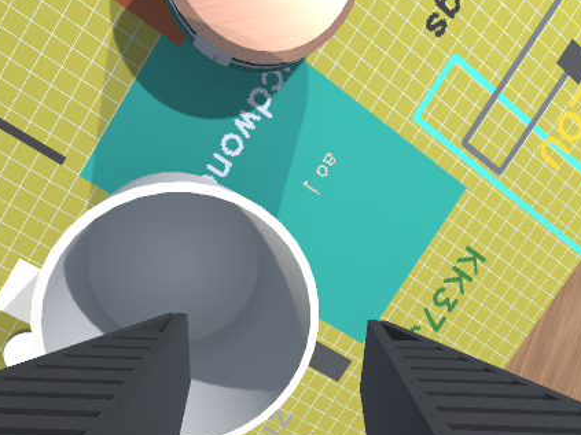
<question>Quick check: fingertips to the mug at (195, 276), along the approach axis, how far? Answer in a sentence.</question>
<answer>Looking down the gripper's axis, the fingertips are behind the mug at (195, 276) by 15.4 cm.</answer>
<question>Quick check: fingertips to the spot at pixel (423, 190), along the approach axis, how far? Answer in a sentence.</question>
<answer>Looking down the gripper's axis, the fingertips are behind the spot at pixel (423, 190) by 19.4 cm.</answer>
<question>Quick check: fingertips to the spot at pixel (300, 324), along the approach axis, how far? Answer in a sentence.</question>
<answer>Looking down the gripper's axis, the fingertips are behind the spot at pixel (300, 324) by 7.7 cm.</answer>
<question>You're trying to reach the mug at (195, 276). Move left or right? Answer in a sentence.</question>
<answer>To bring the tool in line with the mug at (195, 276), nudge it left.</answer>
